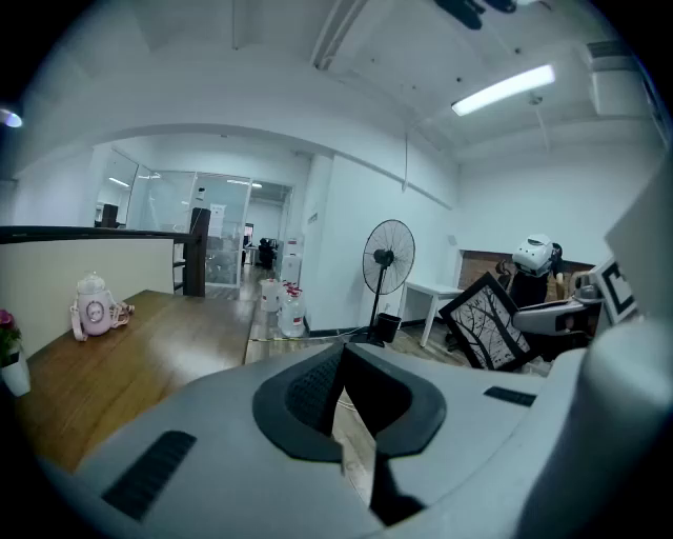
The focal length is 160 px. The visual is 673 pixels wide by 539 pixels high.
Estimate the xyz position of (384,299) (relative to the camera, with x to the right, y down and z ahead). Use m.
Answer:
(0.577, 0.434, 2.032)

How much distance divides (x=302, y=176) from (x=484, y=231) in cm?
369.6

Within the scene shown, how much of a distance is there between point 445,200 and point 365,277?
207.2cm

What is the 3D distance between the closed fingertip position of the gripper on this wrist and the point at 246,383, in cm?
7.5

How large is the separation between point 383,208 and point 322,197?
0.76 meters

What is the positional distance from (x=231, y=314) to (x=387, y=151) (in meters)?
2.33

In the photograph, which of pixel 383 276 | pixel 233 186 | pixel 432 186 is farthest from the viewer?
pixel 233 186

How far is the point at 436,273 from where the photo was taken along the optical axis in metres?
2.44

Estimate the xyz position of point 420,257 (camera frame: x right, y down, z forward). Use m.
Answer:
(1.187, -0.142, 2.222)

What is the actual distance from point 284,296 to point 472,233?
3195 millimetres

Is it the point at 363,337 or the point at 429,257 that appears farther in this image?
the point at 429,257

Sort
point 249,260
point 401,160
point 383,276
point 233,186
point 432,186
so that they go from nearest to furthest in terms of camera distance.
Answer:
point 383,276 → point 401,160 → point 432,186 → point 233,186 → point 249,260

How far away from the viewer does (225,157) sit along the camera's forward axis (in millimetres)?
2438

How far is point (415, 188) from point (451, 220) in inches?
42.01

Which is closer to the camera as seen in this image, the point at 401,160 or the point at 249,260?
the point at 401,160

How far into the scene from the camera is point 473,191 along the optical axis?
2.24m

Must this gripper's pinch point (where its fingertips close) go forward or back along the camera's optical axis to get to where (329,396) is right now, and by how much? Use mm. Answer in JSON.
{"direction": "back", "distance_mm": 28}

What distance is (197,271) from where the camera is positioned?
1195 mm

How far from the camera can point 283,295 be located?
1.83m

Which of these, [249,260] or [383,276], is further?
[249,260]

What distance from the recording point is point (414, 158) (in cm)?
194.9

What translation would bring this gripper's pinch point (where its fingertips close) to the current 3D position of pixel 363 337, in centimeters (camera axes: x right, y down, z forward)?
(26.4, 80.1, 169.7)

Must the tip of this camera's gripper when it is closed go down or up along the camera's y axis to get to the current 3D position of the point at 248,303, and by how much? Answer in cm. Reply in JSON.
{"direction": "down", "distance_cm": 12.0}

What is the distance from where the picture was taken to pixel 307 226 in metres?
2.41

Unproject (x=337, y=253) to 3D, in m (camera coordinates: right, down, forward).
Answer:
(-0.041, -0.150, 1.716)

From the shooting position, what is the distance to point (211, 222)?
8.693 feet

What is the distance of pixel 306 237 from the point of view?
2.42 m
